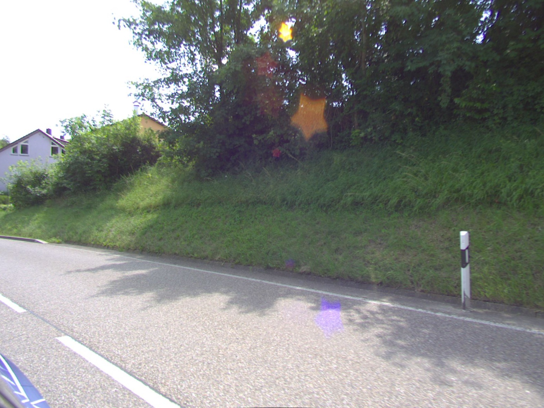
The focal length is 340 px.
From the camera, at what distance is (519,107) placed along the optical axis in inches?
322

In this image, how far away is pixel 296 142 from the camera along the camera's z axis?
37.2ft

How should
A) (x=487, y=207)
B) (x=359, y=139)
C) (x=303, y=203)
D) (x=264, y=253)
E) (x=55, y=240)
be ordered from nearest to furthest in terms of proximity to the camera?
(x=487, y=207) → (x=264, y=253) → (x=303, y=203) → (x=359, y=139) → (x=55, y=240)

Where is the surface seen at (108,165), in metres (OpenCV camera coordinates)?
(-8.82, -2.04, 18.54)

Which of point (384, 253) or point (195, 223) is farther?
point (195, 223)

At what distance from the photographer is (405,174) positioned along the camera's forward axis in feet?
26.2

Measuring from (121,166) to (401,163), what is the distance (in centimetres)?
1511

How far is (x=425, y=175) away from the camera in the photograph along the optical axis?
782cm

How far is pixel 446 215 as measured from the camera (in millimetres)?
6671

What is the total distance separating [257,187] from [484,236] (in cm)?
673

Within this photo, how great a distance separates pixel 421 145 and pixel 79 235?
1386 centimetres

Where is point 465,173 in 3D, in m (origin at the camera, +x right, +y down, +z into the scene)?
(4.16, -0.64, 7.18)

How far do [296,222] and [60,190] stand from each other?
1707 cm

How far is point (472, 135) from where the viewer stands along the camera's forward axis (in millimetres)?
8526

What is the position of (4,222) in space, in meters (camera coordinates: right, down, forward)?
(-16.24, 1.10, 21.04)

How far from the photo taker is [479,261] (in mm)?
5559

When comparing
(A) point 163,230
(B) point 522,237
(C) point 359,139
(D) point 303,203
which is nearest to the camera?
(B) point 522,237

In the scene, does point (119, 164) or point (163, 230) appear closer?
point (163, 230)

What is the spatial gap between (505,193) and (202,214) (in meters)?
8.49

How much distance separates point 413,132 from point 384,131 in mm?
805

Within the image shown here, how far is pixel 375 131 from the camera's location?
34.2ft

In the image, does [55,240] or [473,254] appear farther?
[55,240]

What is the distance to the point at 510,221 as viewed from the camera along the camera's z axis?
5.86 metres
